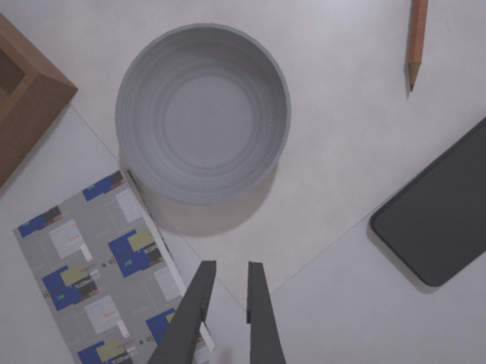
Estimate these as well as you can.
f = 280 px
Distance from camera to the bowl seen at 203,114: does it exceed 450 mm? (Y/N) N
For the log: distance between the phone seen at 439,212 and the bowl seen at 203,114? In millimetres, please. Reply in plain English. Best guess: 201 mm.
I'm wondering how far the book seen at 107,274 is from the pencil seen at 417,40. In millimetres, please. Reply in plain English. About 311 mm apart.
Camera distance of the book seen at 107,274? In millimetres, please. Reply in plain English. Roughly 239 mm from the viewpoint.
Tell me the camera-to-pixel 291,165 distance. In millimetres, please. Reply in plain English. Close to 229 mm.
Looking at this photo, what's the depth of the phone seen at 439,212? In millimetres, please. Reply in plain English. 206 mm or so.
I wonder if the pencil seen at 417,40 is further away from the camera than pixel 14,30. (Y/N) N
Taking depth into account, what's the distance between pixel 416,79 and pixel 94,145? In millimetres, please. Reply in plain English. About 280 mm.
